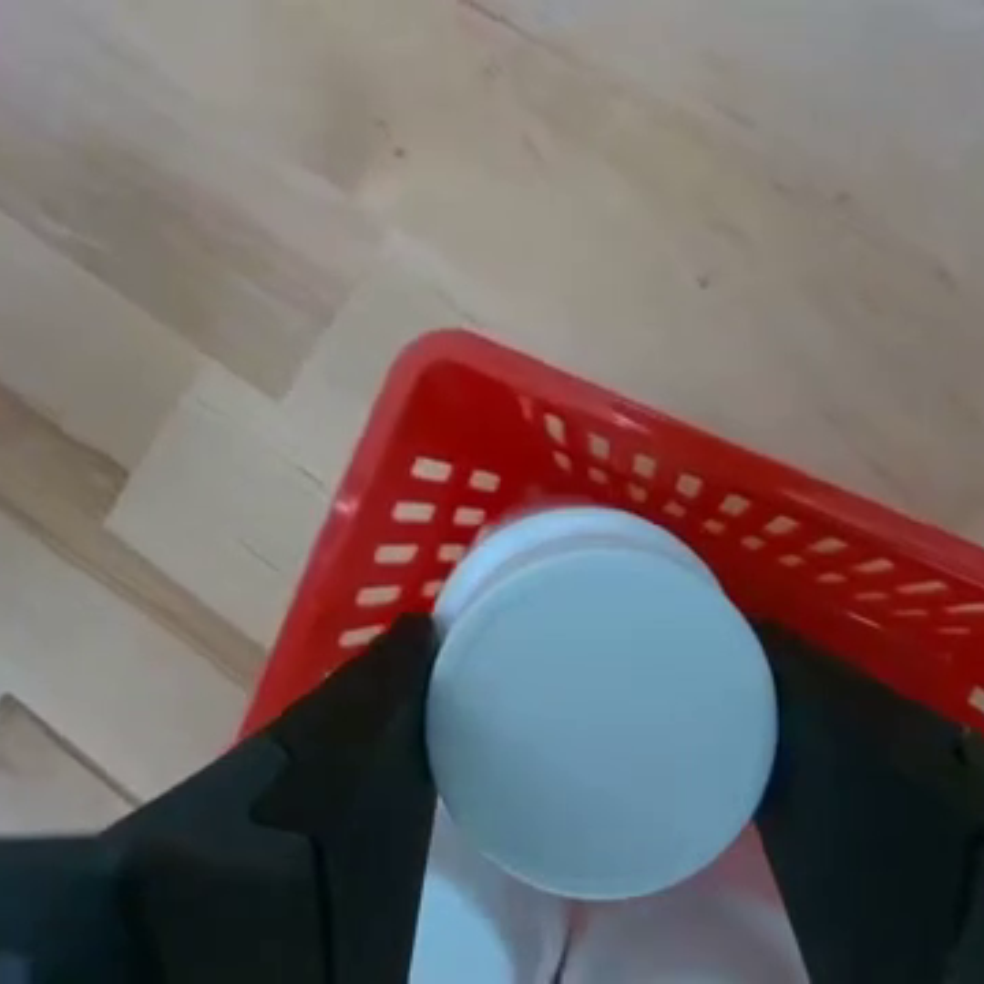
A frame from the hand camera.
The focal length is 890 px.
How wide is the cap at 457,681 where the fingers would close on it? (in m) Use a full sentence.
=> Measured across, the cap at 457,681 comes to 0.034 meters.
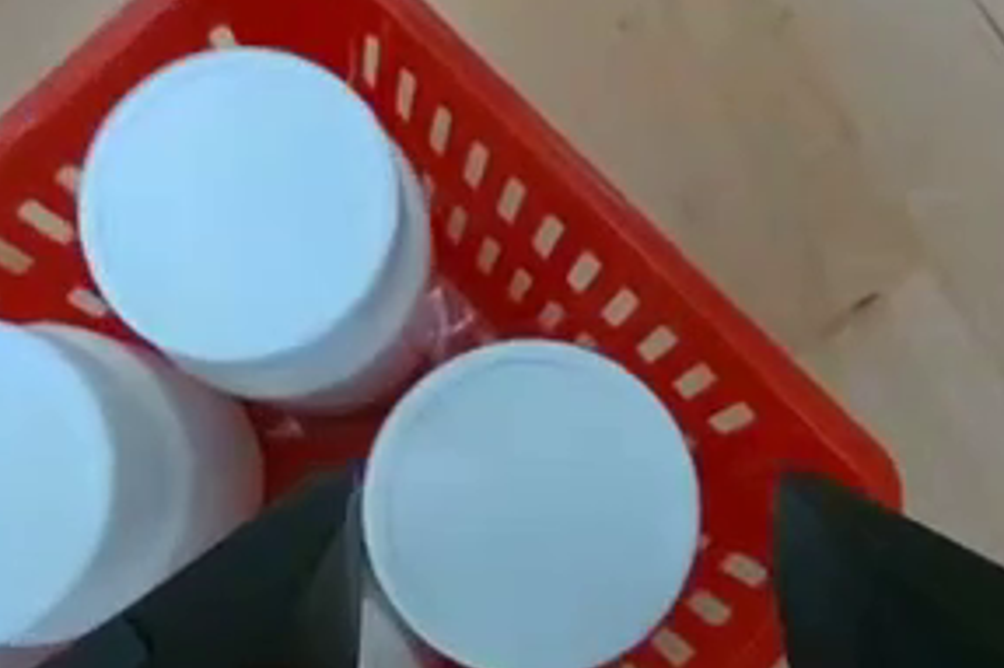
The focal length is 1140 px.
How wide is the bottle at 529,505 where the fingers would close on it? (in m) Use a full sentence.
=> Measured across, the bottle at 529,505 comes to 0.036 meters.
